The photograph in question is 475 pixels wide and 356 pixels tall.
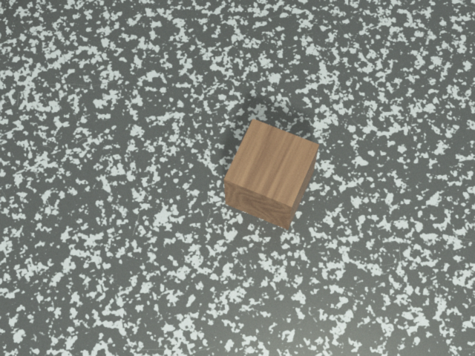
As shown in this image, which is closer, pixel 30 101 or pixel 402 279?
pixel 402 279

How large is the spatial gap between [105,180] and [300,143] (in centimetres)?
13.9

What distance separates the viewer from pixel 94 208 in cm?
55.6

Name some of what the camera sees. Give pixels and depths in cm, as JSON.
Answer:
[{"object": "block", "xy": [270, 173], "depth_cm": 51.5}]

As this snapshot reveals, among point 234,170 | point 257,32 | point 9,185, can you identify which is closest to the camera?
point 234,170

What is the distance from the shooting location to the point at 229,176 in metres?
0.515

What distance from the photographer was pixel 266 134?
525 mm

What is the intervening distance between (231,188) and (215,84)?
10.0 centimetres

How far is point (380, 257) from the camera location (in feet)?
1.777

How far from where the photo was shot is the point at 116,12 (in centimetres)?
61.3

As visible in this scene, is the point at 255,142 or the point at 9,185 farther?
the point at 9,185

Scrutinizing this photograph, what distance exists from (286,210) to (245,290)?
6.1 cm

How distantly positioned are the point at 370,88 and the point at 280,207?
12.8 centimetres

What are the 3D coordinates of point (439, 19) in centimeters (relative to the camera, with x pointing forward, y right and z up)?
(60.8, 14.9, 11.7)

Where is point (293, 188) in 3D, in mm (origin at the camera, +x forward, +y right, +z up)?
(511, 35, -7)

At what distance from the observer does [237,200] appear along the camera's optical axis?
539mm

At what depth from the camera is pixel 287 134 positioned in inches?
20.66

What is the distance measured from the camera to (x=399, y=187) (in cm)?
56.0
